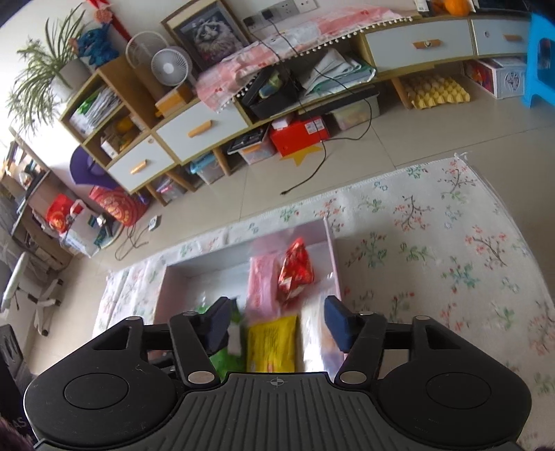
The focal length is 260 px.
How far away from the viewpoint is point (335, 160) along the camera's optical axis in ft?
3.011

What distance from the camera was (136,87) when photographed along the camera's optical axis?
875 millimetres

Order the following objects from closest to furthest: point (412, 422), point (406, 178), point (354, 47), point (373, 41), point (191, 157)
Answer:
point (412, 422) < point (406, 178) < point (373, 41) < point (354, 47) < point (191, 157)

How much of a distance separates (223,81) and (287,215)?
72.9 cm

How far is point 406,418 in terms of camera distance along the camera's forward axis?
1.57 inches

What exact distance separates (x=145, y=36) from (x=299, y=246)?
1.193 meters

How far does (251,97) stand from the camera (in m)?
0.852

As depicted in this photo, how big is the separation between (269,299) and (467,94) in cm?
115.5

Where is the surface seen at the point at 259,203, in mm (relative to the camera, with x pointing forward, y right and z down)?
(979, -72, -138)

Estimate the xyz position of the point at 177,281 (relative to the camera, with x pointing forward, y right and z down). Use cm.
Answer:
(37.7, -15.6, 6.5)

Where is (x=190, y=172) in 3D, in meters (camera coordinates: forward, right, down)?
(1.227, -0.440, -0.339)

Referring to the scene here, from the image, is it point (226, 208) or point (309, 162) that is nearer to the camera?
point (309, 162)

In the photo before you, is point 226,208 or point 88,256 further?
point 88,256

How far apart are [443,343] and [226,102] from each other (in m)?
1.007

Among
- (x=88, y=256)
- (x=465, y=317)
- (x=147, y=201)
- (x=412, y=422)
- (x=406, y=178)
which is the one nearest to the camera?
(x=412, y=422)

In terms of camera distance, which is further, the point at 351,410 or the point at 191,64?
the point at 191,64

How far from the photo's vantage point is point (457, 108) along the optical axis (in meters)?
0.778

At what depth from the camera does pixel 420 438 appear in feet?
0.110

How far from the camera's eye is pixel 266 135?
3.447 ft

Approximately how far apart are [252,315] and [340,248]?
13.2 cm

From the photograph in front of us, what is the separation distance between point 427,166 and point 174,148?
102.2 cm

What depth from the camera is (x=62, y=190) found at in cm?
145.1

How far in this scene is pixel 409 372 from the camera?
0.054 meters
